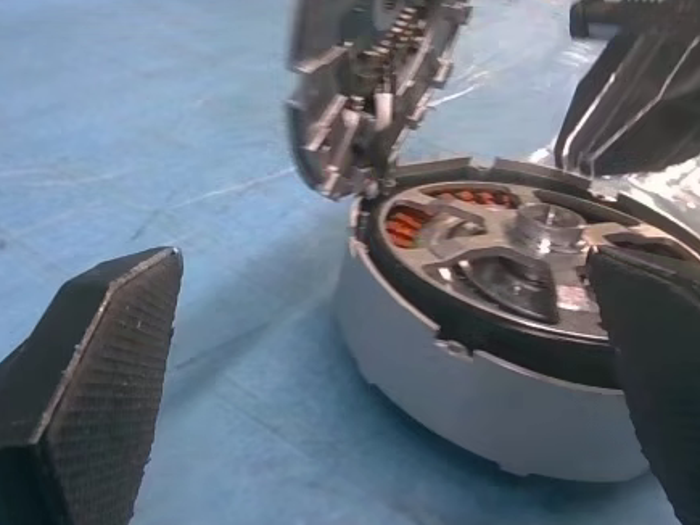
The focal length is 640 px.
Where in the image can you see the spoked rotor? column 512, row 264
Please determine how far apart point column 345, row 400 and point column 436, row 318 are. A rough figure will do. 0.03m.
